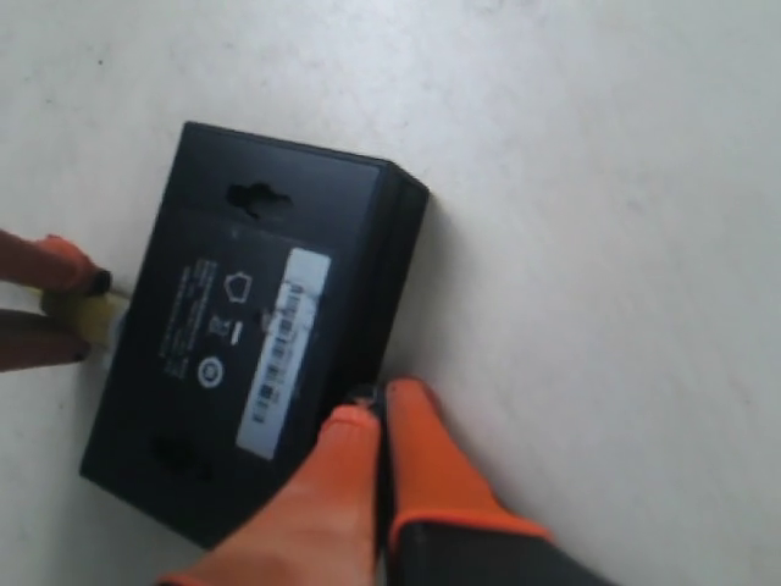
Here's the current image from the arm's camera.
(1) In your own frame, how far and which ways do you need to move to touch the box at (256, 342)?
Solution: To get to the box: 0.9 inches left, 0.8 inches up and 0.0 inches back.
